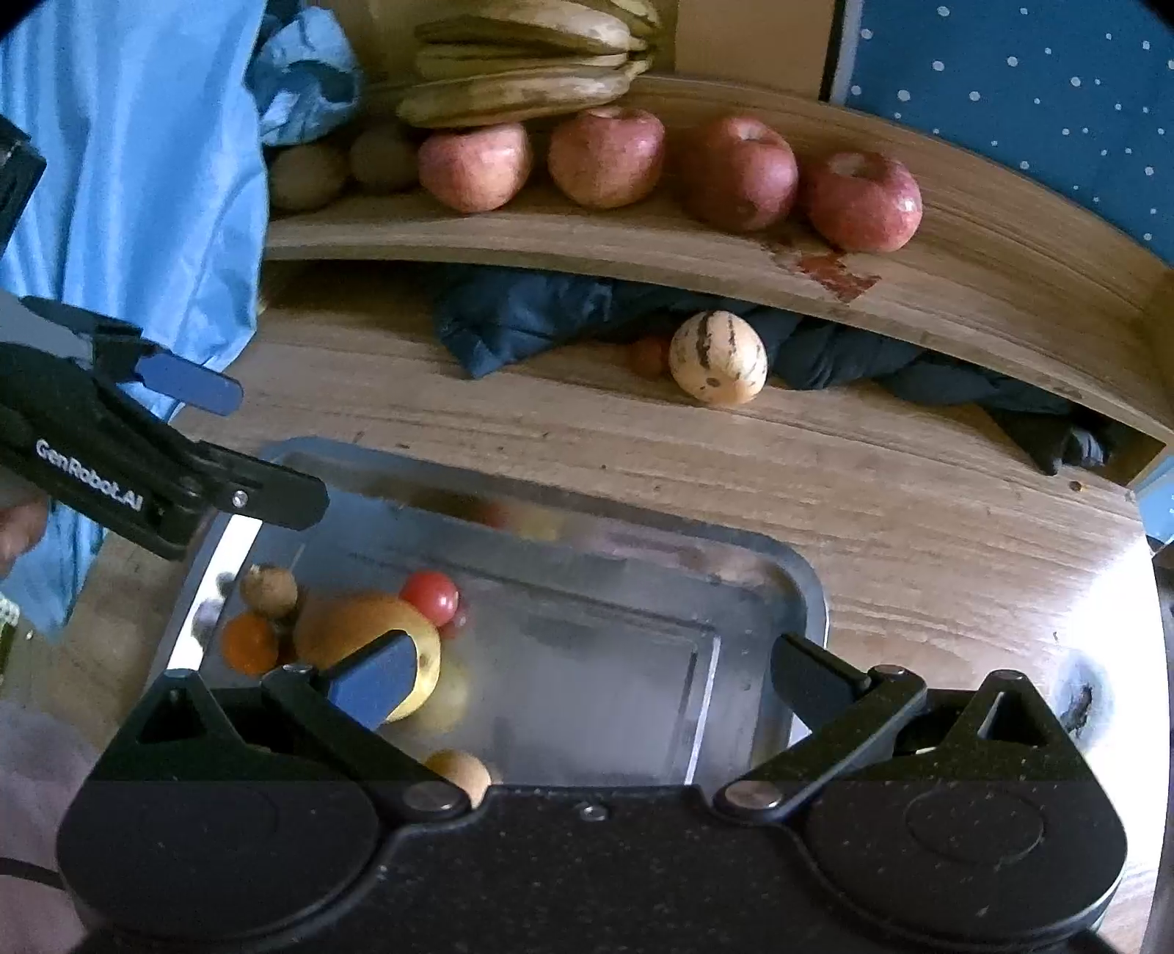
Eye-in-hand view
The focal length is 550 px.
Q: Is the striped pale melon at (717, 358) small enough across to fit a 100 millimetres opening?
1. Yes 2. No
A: 1
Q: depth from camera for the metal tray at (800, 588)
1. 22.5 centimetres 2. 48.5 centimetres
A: 1
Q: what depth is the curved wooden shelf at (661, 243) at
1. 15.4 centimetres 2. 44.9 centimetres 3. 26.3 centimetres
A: 3
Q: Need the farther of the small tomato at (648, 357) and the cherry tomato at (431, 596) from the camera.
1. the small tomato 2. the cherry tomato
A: 1
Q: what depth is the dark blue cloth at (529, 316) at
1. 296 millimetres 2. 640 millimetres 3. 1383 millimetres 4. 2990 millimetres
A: 1
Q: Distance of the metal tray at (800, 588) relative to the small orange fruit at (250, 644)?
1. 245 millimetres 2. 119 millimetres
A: 1
